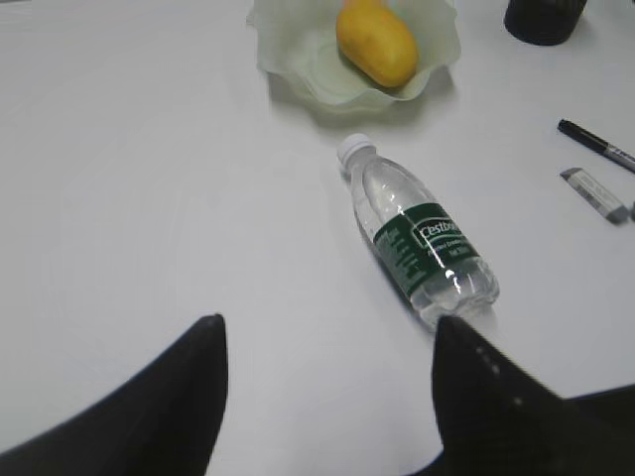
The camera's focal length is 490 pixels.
Q1. Let me know the depth of point (530, 60).
A1. The camera is 53.1 cm from point (530, 60).

Q2. Point (34, 353) — depth?
A2. It's about 35.1 cm away.

Q3. So how far away from us is the bottle at (421, 238) in this picture?
A3. The depth is 34.9 cm.

Q4. Of the two, point (127, 178) and point (324, 408), which one is farther back?
A4. My answer is point (127, 178).

Q5. Which is nearer in depth, point (543, 75) or point (300, 173)?
A5. That would be point (300, 173).

